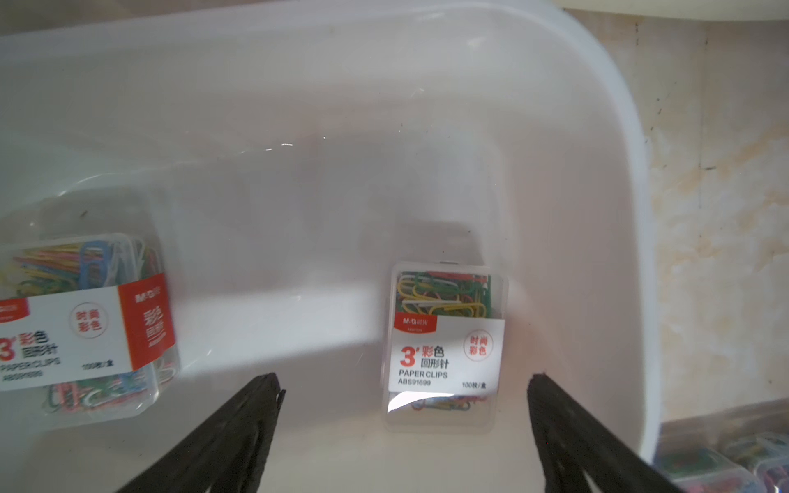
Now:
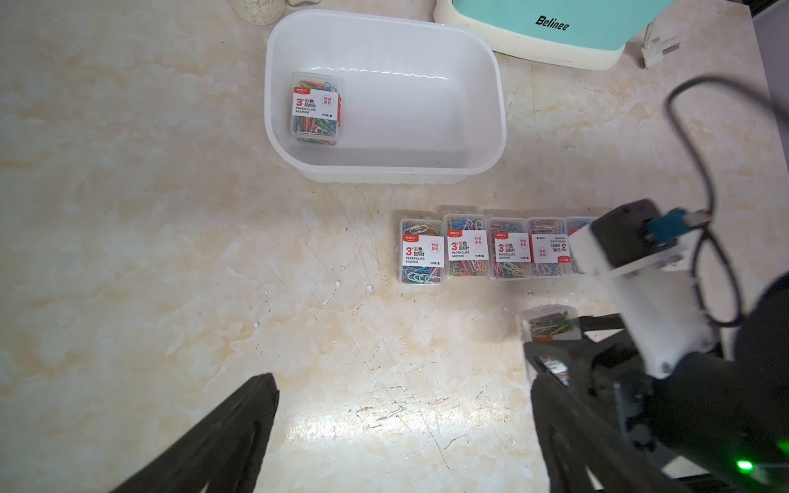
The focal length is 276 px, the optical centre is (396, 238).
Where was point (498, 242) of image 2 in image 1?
out of view
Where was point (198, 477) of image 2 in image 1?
on the gripper
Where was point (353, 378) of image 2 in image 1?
out of view
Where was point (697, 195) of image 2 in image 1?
out of view
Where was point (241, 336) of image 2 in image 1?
out of view
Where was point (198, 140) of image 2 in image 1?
out of view
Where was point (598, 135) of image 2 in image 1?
out of view
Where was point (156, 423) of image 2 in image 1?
out of view
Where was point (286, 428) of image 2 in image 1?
out of view
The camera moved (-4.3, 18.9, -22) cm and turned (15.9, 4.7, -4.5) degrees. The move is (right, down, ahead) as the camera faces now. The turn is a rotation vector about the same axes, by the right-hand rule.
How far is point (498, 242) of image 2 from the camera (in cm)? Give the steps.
Match in image 1: out of view, so can't triangulate
Depth ≈ 31.3 cm
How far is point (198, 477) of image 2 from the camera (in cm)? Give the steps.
Match in image 1: it moves with the camera, so can't triangulate
Depth ≈ 6.5 cm
